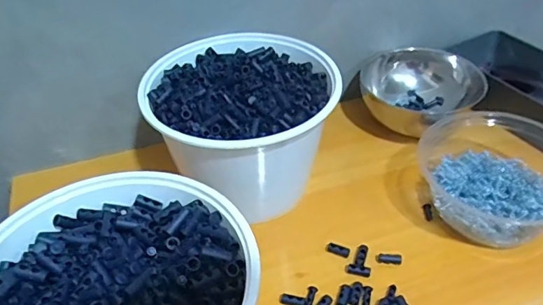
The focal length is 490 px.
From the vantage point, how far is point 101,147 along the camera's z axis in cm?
51.2

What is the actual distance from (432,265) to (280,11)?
27.4 centimetres

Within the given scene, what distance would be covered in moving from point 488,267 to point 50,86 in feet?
1.368

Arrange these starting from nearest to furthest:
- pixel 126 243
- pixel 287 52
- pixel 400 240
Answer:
pixel 126 243 → pixel 400 240 → pixel 287 52

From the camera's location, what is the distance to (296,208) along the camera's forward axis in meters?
0.455

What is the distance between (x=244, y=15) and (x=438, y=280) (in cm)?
29.6

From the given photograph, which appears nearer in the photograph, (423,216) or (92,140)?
(423,216)

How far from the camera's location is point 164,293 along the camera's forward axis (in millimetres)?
263

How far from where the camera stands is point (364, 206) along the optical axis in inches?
18.05

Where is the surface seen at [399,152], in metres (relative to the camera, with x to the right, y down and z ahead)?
(0.132, 0.000, 0.504)

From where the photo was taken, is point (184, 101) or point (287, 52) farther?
point (287, 52)

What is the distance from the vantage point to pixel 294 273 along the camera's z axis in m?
0.399

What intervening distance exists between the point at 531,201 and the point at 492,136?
109mm

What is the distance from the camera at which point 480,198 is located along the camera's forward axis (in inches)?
16.80

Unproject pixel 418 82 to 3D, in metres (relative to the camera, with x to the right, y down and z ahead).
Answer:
(0.162, -0.077, 0.539)

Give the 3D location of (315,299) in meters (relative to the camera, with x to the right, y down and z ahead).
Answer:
(0.034, 0.114, 0.377)

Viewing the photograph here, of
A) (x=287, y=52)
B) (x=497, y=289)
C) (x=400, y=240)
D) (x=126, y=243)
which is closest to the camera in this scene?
(x=126, y=243)

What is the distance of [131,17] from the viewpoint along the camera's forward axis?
451 millimetres

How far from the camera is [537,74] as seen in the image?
555mm

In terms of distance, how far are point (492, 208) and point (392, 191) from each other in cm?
9.0

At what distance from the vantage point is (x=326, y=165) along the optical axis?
0.501 m

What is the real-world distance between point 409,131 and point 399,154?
1.01 inches

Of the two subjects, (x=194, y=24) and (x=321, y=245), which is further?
(x=194, y=24)
